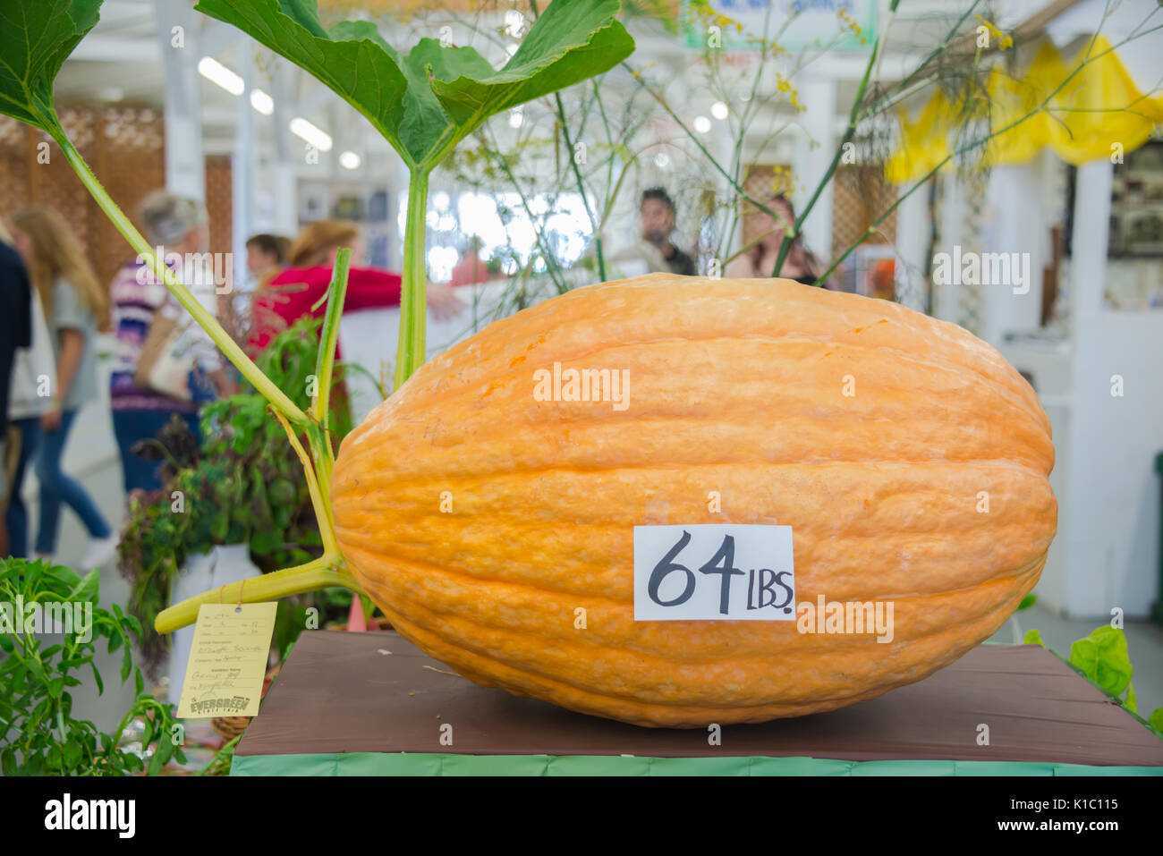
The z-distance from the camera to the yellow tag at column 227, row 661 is 118 cm.
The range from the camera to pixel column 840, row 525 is 106 cm.
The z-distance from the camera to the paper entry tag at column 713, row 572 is 105 cm.
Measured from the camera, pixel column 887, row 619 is 107 cm away.
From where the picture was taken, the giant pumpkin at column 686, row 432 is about 107 cm away.
